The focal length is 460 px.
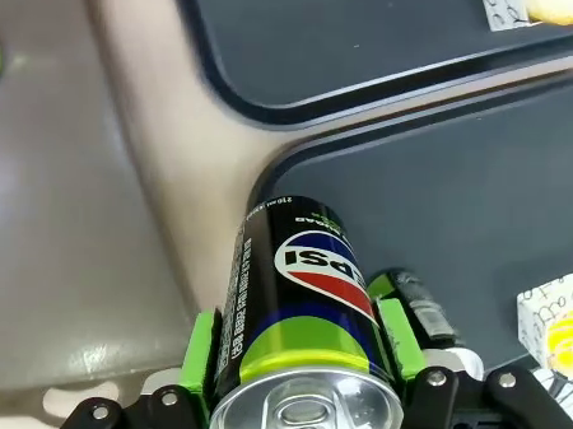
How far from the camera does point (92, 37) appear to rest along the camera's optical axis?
0.284m

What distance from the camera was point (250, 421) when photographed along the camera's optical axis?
4.28 inches

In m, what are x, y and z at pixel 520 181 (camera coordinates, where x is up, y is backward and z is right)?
(0.024, -0.333, 0.185)

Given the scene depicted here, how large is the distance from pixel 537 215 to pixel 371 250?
0.146m

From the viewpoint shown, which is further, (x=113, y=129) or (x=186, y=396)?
(x=113, y=129)

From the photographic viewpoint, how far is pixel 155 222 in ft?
1.069

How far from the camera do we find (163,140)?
0.311 m

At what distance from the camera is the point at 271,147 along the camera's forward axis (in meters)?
0.316

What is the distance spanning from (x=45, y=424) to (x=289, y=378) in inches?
16.30

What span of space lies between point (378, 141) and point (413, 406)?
0.246 metres

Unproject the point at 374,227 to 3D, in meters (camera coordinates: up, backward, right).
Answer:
(-0.010, -0.337, 0.065)

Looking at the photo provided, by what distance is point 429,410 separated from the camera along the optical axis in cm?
9.1

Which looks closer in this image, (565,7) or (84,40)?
(565,7)

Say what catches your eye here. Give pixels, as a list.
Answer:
- green band [303, 344]

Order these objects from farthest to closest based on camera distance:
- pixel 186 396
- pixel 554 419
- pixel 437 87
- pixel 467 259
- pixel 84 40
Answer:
1. pixel 467 259
2. pixel 437 87
3. pixel 84 40
4. pixel 186 396
5. pixel 554 419

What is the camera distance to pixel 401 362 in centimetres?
11.3

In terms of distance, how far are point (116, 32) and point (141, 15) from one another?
21 millimetres

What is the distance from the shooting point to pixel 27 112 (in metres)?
0.296
